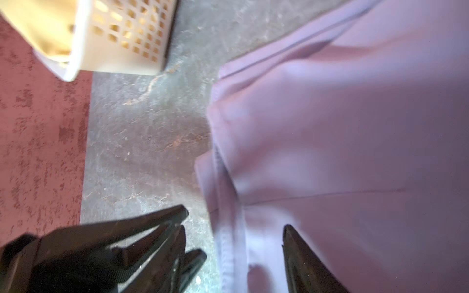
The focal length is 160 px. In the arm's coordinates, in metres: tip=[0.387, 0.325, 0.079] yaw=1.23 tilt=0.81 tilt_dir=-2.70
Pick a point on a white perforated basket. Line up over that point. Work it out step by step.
White perforated basket: at (121, 38)
Spot straight below the gripper: (276, 209)
Error right in the picture ~ -0.144 m
Error up in the picture ~ 0.164 m
Picture right, in the arm's axes = (cos(yaw), sin(yaw)) = (cos(1.23), sin(1.23)) = (0.334, 0.942)
Picture up, in the arm's axes = (-sin(yaw), cos(yaw)) = (-0.942, 0.334)
Move = error right * picture right + error up * picture up = -0.144 * (0.334, 0.942) + 0.164 * (-0.942, 0.334) = (-0.203, -0.081) m
Goal = tip + move = (0.387, 0.325) + (-0.203, -0.081) = (0.184, 0.244) m
Distance to move = sqrt((-0.203)**2 + (-0.081)**2) = 0.219 m
Lined up to begin with (within 0.02 m)? 0.219 >= 0.02, so no
